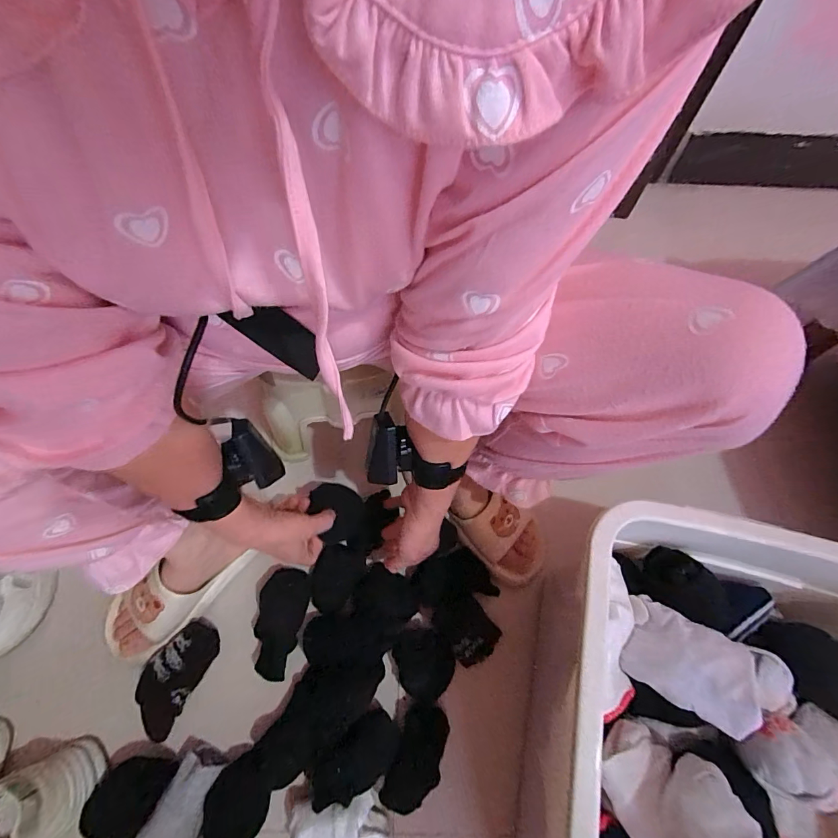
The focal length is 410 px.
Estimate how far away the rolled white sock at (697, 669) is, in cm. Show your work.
Edges: (628, 637), (791, 711)
Real size ~ 16.3 cm
Apparent size = sqrt((791 - 628)**2 + (711 - 637)**2) = 179 px
Depth = focal length * real size / apparent size = 410 * 16.3 / 179 = 37.3 cm
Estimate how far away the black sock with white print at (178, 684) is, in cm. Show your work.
Edges: (212, 624), (145, 734)
Real size ~ 16.3 cm
Apparent size = sqrt((212 - 145)**2 + (734 - 624)**2) = 129 px
Depth = focal length * real size / apparent size = 410 * 16.3 / 129 = 51.8 cm
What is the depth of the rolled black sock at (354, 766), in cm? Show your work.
Edges: (312, 807), (397, 723)
Real size ~ 14.3 cm
Apparent size = sqrt((397 - 312)**2 + (807 - 723)**2) = 120 px
Depth = focal length * real size / apparent size = 410 * 14.3 / 120 = 48.9 cm
